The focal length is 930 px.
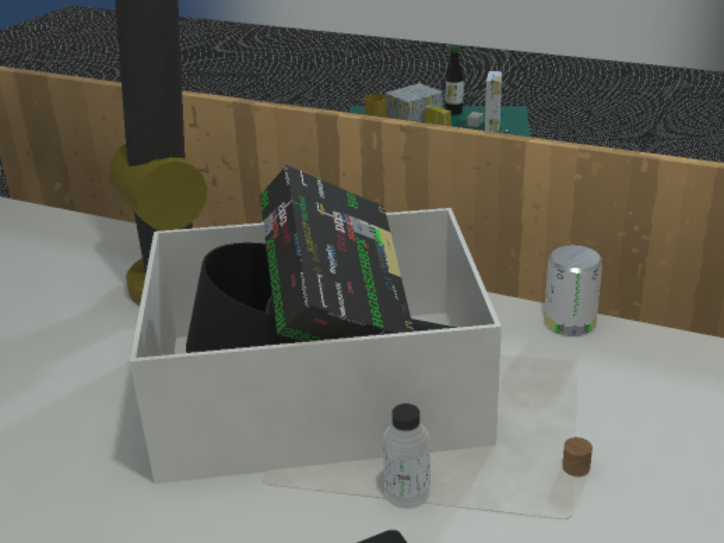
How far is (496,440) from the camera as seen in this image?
1.111 m

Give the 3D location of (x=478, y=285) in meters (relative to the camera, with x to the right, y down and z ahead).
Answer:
(0.138, 0.017, 1.097)

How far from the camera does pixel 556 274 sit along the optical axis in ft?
4.126

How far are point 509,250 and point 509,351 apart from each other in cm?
32.5

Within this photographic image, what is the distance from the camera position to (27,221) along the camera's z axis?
5.514ft

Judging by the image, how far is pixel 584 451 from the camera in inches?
40.93

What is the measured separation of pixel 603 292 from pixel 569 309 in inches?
10.79

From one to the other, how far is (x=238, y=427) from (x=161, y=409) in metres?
0.087

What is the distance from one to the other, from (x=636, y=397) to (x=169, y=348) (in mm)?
615

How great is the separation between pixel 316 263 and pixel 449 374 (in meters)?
0.195

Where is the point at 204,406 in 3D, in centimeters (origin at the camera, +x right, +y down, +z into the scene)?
(-17.2, 14.9, 103.0)

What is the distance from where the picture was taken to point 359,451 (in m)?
1.085

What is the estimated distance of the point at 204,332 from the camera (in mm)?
1107

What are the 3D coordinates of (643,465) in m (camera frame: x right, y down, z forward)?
(0.326, 0.225, 1.062)

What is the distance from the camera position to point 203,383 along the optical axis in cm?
101.4

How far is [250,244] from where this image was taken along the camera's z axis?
1.218m

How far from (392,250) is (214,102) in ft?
2.205

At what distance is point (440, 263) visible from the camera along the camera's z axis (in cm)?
131.2
